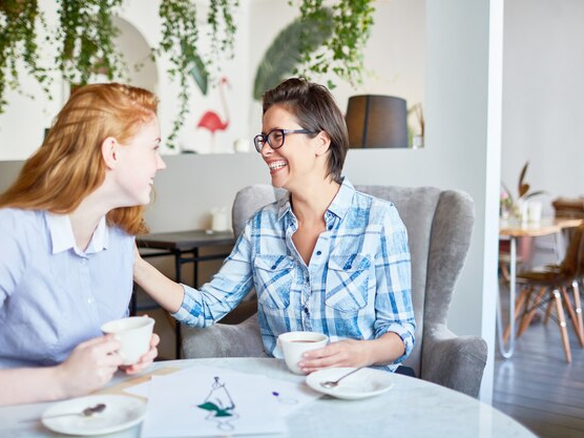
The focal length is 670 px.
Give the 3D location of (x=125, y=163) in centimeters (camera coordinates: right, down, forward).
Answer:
(-30, -10, 122)

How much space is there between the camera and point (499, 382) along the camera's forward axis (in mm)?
3498

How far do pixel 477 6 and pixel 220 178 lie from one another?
154cm

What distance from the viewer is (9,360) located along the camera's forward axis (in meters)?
1.22

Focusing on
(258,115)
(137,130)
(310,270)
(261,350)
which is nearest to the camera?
(137,130)

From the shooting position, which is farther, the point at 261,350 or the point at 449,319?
the point at 449,319

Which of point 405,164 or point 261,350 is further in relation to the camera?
point 405,164

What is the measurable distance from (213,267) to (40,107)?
266 centimetres

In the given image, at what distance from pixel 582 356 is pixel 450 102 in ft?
7.90

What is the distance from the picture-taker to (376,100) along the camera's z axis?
2768 millimetres

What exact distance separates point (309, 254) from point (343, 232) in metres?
0.11

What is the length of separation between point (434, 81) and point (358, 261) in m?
1.04

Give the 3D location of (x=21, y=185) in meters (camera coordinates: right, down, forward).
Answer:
(-0.48, -0.06, 1.20)

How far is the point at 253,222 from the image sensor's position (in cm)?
187

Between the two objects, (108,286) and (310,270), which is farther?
(310,270)

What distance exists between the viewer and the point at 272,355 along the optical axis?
1.78 metres

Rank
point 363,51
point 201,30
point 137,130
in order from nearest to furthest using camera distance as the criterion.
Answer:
point 137,130, point 363,51, point 201,30

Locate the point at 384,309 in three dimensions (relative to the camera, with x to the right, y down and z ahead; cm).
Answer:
(23, 22, 165)

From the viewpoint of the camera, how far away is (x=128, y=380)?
1.18 metres

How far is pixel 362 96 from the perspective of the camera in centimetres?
279

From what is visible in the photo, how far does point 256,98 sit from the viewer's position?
4397 mm

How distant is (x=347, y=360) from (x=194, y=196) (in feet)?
7.67

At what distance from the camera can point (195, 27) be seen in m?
3.81
